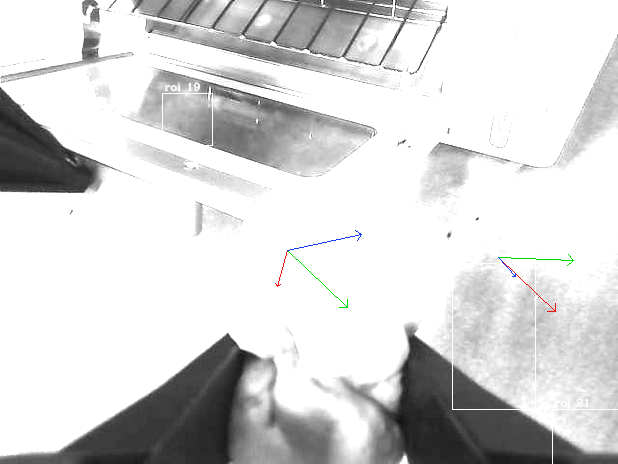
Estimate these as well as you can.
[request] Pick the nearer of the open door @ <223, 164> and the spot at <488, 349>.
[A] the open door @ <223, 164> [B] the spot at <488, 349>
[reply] A
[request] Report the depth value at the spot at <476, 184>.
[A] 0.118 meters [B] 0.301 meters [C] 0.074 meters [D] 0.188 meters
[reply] B
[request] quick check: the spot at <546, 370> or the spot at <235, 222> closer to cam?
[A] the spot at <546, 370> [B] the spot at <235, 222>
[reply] A
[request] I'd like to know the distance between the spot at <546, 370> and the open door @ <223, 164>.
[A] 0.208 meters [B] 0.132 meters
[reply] A
